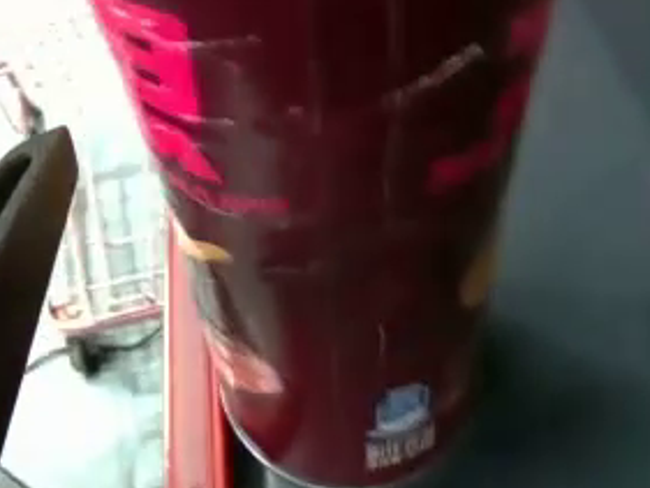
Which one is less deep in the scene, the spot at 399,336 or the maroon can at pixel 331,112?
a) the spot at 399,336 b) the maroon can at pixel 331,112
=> b)
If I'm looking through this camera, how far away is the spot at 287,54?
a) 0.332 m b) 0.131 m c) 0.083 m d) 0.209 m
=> c)
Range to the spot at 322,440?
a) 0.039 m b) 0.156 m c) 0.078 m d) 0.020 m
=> b)
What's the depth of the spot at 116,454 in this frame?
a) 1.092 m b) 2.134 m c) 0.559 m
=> a)
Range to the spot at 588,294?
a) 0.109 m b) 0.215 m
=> b)
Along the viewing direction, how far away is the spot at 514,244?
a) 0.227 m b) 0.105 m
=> a)
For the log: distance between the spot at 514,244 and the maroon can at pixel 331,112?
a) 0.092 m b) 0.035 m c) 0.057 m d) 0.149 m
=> d)
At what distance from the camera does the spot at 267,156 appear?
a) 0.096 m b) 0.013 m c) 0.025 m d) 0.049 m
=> a)
